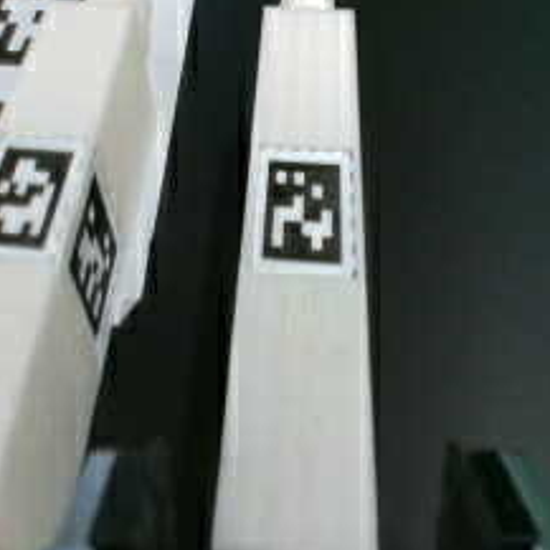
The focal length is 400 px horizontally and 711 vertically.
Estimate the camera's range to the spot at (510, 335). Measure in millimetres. 123 millimetres
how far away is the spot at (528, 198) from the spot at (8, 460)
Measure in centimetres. 16.2 centimetres
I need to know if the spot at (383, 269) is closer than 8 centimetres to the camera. No
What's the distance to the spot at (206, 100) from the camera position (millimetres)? 168 millimetres
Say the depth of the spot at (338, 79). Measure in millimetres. 120 millimetres
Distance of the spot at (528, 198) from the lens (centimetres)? 14.3 centimetres
